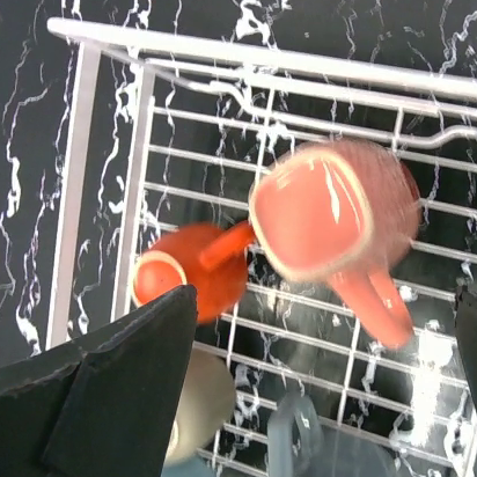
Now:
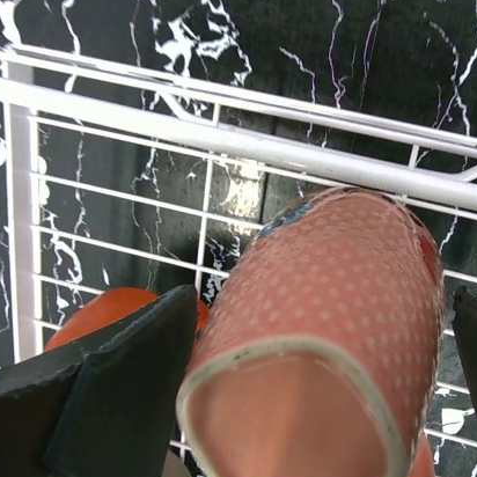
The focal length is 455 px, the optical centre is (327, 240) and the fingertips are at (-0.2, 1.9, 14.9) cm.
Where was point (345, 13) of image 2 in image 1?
[356, 44]
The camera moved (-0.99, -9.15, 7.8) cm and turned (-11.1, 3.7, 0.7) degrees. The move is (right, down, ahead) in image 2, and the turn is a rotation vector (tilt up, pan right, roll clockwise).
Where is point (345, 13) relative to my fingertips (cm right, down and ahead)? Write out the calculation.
In image 1: (356, 44)
Lens distortion: small
Corrected for the turn = (356, 44) rotated by (11.1, -3.7, -0.7) degrees = (325, -71)
Parallax in y = -71 − 13 = -84 px
Pixels from centre = -71 − 240 = -311 px
Depth = (focal length × move down − pixels from centre × move ahead) ÷ parallax = (455 × (-9.15) − (-311) × 7.8) ÷ (-84) = (-4163.25 − (-2425.8)) ÷ (-84) = -1737.45 ÷ (-84) = 20.7 cm
Right of the camera = (x − centre x) × depth ÷ focal length = (345 − 327) × 20.7 ÷ 455 = 0.8 cm
Down from the camera = (y − centre y) × depth ÷ focal length = (13 − 240) × 20.7 ÷ 455 = -10.3 cm
From the fingertips = (right, down, depth) − fingertips = (0.8, -10.3, 20.7) − (-0.2, 1.9, 14.9) = (1.0, -12.2, 5.8) cm
Between the fingers? no
